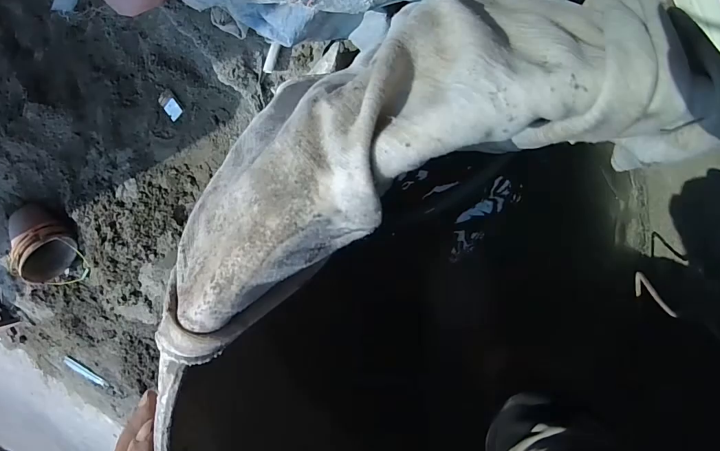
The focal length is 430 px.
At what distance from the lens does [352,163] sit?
102 millimetres

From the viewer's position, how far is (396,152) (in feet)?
0.338

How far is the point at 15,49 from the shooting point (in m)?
1.148

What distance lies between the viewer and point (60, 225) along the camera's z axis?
1489 millimetres

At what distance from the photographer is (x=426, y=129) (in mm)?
100

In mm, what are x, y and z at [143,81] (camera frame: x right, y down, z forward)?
(-689, -501, 1223)

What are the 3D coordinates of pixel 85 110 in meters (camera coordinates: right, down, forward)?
(-1.005, -0.473, 1.322)

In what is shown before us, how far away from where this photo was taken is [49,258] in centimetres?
147.7

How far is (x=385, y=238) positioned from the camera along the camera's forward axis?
450 millimetres

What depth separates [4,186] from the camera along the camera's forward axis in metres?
1.396

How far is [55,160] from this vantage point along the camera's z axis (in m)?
1.461

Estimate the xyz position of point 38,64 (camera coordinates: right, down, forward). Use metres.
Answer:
(-1.195, -0.685, 1.221)
